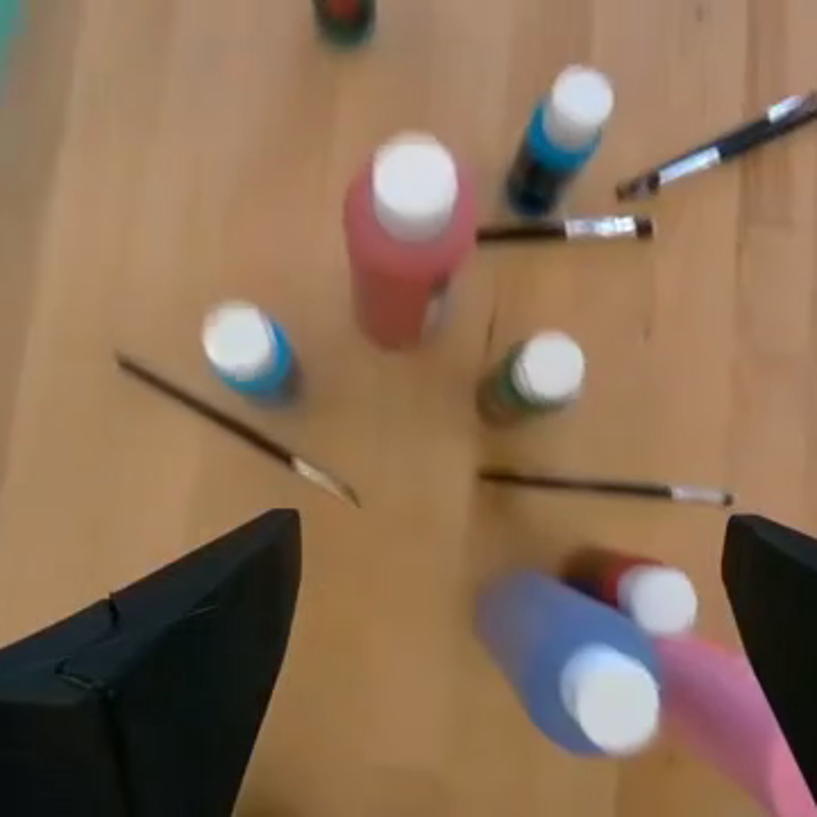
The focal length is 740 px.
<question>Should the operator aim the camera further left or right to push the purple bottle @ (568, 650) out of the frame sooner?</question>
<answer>left</answer>
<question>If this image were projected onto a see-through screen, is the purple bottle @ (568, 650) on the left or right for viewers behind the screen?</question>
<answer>left</answer>
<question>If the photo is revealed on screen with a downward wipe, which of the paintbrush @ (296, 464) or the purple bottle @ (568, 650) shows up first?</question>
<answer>the paintbrush</answer>
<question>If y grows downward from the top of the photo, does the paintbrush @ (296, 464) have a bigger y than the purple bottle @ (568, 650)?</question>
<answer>no</answer>
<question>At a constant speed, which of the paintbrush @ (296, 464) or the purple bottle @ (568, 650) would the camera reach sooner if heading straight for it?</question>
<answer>the purple bottle</answer>
